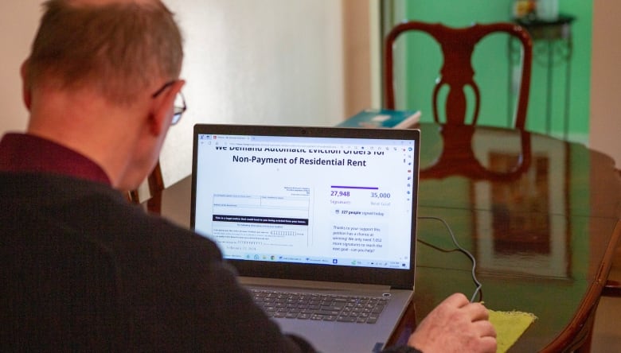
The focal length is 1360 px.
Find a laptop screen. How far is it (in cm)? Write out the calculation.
Location: (307, 195)
Opposite edges: (193, 184), (415, 206)
Size in the image = sqrt((415 - 193)^2 + (206 - 184)^2) = 223 px
True size: about 38.1 cm
Depth = focal length * true size / size in the image = 1360 * 38.1 / 223 = 232.4 cm
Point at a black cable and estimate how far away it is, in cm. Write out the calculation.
Location: (457, 250)
Opposite edges: (429, 216), (482, 298)
Size in the image = sqrt((482 - 429)^2 + (298 - 216)^2) = 98 px
True size: about 17.3 cm
Depth = focal length * true size / size in the image = 1360 * 17.3 / 98 = 240.1 cm
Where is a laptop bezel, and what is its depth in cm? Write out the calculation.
Location: (313, 269)
Opposite edges: (197, 124), (413, 273)
Size in the image = sqrt((413 - 197)^2 + (273 - 124)^2) = 262 px
True size: about 44.6 cm
Depth = focal length * true size / size in the image = 1360 * 44.6 / 262 = 231.5 cm
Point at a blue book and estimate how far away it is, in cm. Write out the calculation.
Location: (383, 119)
Opposite edges: (337, 125), (419, 118)
Size in the image = sqrt((419 - 337)^2 + (125 - 118)^2) = 82 px
True size: about 21.6 cm
Depth = focal length * true size / size in the image = 1360 * 21.6 / 82 = 358.2 cm
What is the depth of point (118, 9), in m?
1.76
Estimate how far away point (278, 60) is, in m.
4.89
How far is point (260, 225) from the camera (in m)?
2.33
